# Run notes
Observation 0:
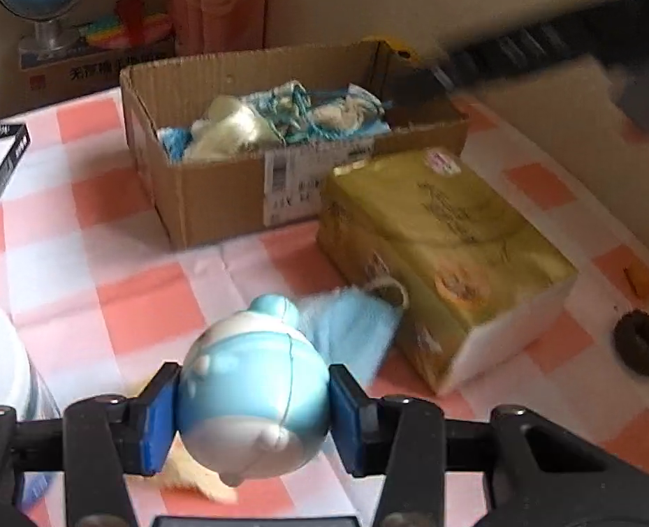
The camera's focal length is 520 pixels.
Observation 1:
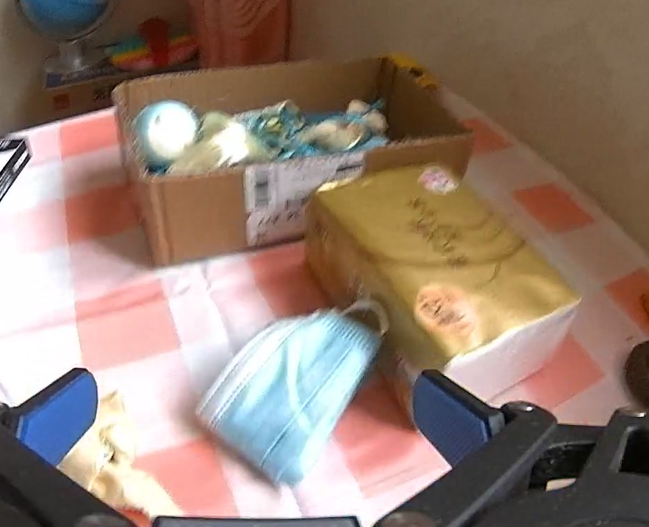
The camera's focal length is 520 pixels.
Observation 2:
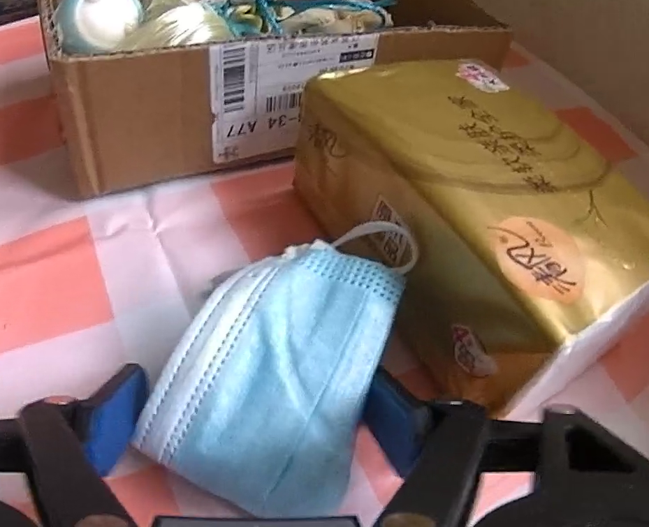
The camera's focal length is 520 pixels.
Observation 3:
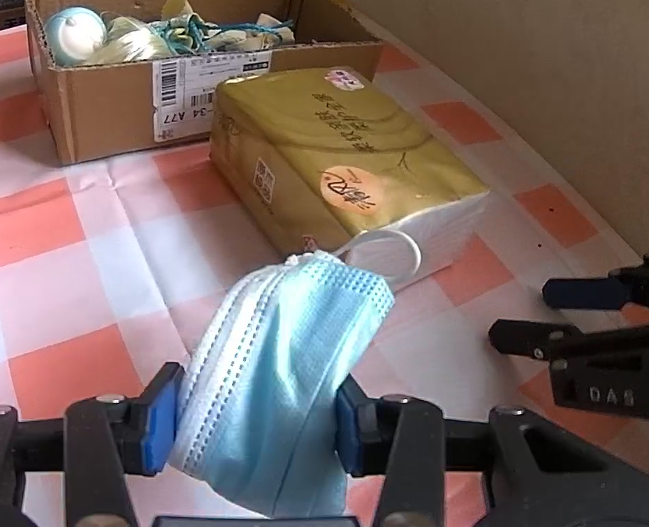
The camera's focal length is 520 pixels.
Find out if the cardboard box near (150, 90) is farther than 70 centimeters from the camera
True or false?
false

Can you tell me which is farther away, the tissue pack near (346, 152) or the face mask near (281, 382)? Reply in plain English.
The tissue pack, it's more distant.

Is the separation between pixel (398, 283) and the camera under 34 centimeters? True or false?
true

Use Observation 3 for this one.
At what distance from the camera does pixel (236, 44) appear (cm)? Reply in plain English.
32.9 centimeters from the camera.

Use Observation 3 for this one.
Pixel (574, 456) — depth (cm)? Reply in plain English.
8.0 centimeters.

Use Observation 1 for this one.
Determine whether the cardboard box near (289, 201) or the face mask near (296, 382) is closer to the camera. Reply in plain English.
Looks like the face mask.

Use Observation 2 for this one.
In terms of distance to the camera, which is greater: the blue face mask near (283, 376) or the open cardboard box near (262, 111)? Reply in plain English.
The open cardboard box is the farther one.

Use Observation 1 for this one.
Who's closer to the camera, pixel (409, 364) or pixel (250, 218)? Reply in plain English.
That would be pixel (409, 364).

